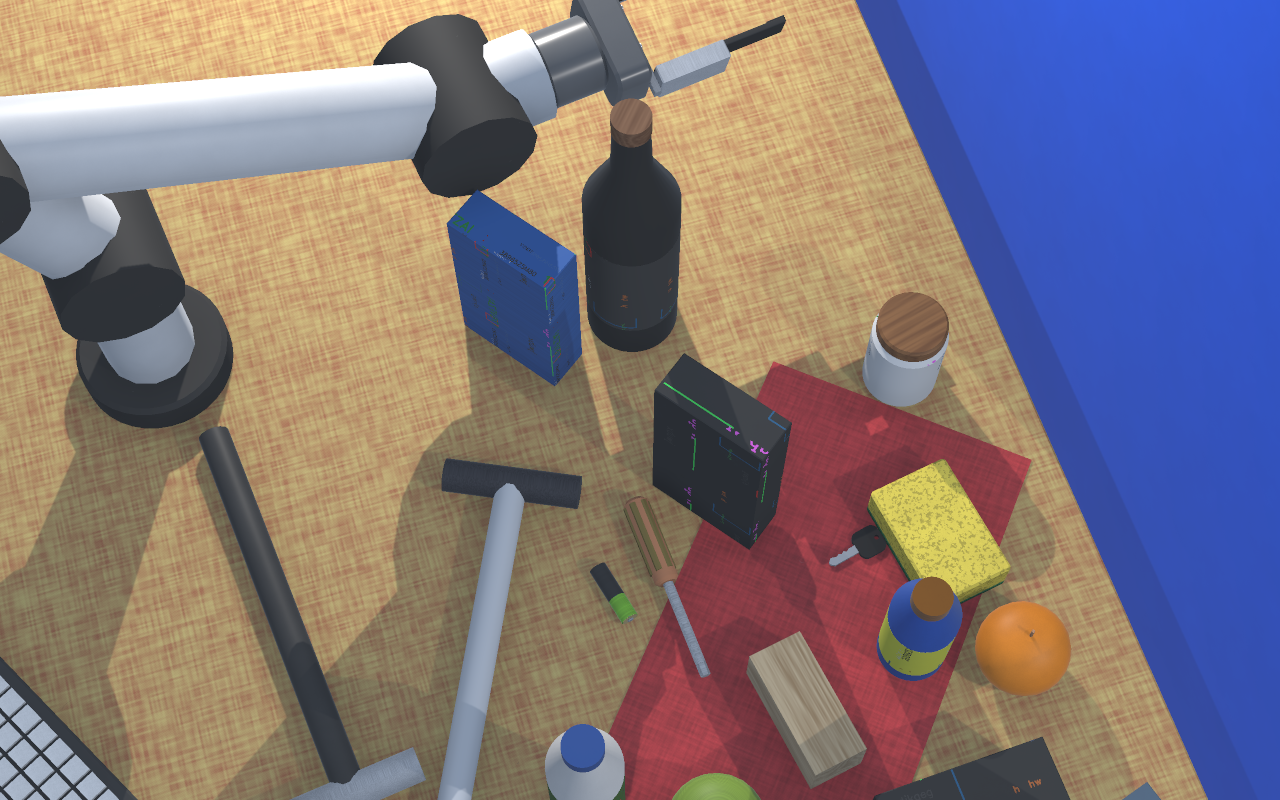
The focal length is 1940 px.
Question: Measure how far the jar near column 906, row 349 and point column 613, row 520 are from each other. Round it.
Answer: Around 0.3 m.

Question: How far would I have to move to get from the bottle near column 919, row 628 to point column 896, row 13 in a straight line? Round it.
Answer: Around 1.0 m.

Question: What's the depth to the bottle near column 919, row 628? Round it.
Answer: Around 1.4 m.

